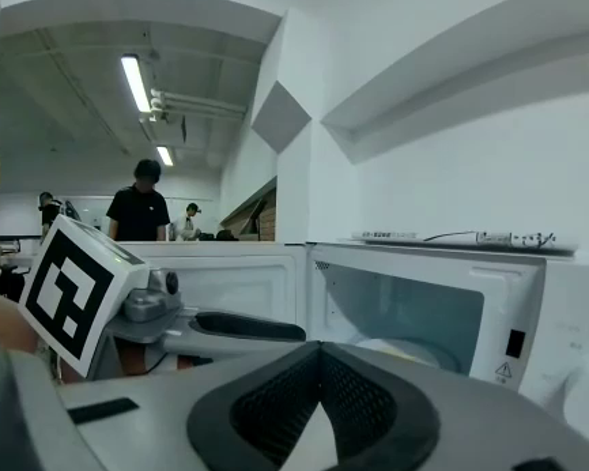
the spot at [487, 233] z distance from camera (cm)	12.8
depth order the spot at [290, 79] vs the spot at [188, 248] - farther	spot at [290, 79]
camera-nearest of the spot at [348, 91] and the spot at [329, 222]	spot at [348, 91]
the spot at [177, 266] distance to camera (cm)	30.4
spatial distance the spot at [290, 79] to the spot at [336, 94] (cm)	21.2
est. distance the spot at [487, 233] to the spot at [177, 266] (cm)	38.9
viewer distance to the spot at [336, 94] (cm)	64.7
